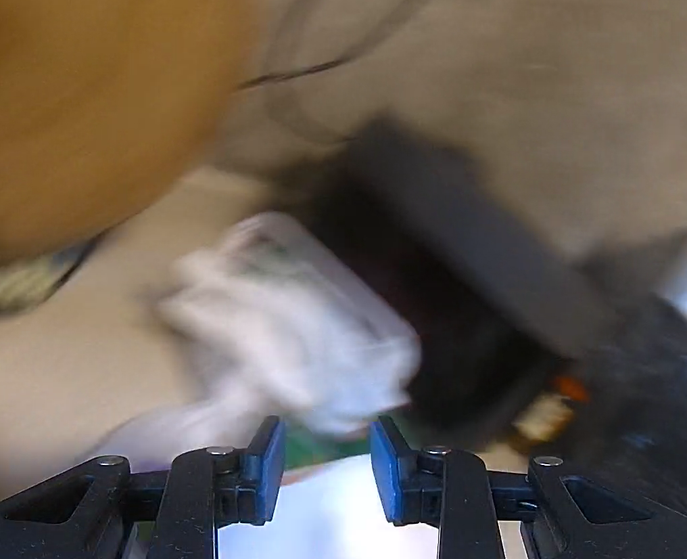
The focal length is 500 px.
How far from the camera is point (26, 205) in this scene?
0.864ft

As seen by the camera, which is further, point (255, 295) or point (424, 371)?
point (424, 371)

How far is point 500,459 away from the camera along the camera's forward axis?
1.796 feet

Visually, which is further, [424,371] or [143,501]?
[424,371]

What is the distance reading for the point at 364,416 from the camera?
0.319 metres

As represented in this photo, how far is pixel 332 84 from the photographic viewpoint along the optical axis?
56.1cm

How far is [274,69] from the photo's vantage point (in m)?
0.494

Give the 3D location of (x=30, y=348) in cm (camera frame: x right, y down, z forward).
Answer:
(-20.2, 4.2, 28.1)

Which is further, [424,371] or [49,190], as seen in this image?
[424,371]

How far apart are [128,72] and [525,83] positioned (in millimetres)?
573

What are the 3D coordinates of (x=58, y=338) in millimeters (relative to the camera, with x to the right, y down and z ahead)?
(-193, 38, 304)

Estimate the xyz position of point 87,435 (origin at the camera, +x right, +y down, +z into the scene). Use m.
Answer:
(-0.150, 0.090, 0.261)

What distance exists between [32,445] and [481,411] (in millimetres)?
352

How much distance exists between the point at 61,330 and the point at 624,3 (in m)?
0.794

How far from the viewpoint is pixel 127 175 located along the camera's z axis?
303 mm

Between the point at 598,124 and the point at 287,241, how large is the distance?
19.29 inches

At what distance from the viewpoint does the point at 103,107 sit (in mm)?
275

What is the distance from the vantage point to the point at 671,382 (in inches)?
17.74

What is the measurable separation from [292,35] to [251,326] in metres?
0.310

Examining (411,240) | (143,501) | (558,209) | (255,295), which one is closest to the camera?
(143,501)

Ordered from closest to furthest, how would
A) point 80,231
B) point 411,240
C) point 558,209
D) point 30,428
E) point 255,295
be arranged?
point 30,428, point 80,231, point 255,295, point 411,240, point 558,209

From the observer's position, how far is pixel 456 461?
9.7 cm

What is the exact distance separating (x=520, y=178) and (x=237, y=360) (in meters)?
0.498
